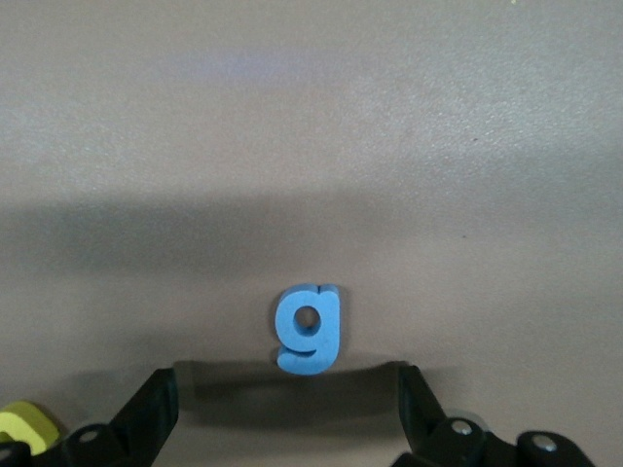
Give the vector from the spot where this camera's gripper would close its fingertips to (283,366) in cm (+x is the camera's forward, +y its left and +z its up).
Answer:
(-2.4, 0.0, 1.1)

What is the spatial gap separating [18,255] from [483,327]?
0.18 m

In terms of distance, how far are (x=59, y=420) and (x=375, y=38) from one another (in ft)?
0.63

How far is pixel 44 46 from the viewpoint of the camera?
0.434ft

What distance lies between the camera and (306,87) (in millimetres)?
133

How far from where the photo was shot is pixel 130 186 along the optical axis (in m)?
0.14

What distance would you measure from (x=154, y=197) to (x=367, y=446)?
128 mm

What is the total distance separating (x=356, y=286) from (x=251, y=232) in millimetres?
44

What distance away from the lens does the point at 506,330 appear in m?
0.14

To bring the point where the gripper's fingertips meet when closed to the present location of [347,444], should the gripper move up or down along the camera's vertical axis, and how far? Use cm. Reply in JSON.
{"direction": "down", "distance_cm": 2.4}

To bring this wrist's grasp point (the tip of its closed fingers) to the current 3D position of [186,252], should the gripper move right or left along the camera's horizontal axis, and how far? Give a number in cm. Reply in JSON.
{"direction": "left", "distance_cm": 3.7}

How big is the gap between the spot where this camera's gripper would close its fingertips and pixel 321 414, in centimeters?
2.3

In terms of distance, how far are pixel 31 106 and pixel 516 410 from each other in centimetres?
21.6

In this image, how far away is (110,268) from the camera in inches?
5.62

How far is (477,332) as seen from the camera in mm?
143

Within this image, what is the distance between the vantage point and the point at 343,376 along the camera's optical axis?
0.15 meters

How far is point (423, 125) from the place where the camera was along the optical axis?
0.13 meters

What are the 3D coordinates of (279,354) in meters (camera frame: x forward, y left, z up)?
(0.140, 0.013, -0.044)

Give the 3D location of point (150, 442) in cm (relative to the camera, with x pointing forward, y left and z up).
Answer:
(12.4, 5.4, -6.9)

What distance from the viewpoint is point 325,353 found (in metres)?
0.14

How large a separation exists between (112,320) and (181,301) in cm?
2.9

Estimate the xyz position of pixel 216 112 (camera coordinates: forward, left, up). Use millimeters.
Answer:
(134, 35, 44)
